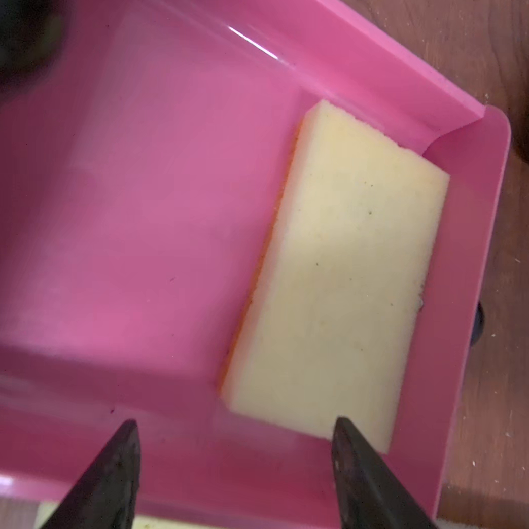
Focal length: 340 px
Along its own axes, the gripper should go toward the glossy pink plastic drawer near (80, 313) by 5.5 cm to the left and 1.6 cm up.
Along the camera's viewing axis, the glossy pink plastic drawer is 11.7 cm out.
